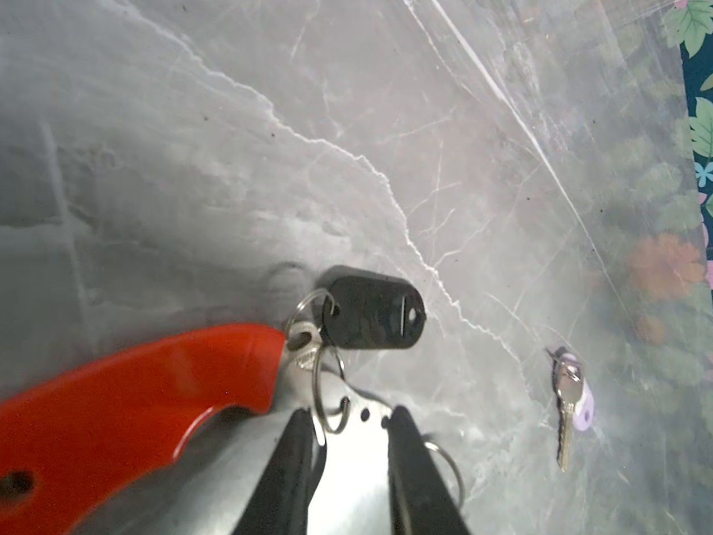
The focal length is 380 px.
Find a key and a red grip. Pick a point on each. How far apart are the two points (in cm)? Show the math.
Key: at (567, 370), depth ~ 20.6 cm
Red grip: at (17, 473), depth ~ 7.0 cm
Difference across the image ~ 18.4 cm
Depth difference = 20.6 - 7.0 = 13.6 cm
Distance = sqrt(difference across the image**2 + depth difference**2) = sqrt(18.4**2 + 13.6**2) = 22.9 cm
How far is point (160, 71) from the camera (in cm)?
9.9
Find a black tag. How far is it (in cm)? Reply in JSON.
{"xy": [376, 316], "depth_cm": 13.1}
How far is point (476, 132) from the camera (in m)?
0.185
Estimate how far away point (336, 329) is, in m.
0.120
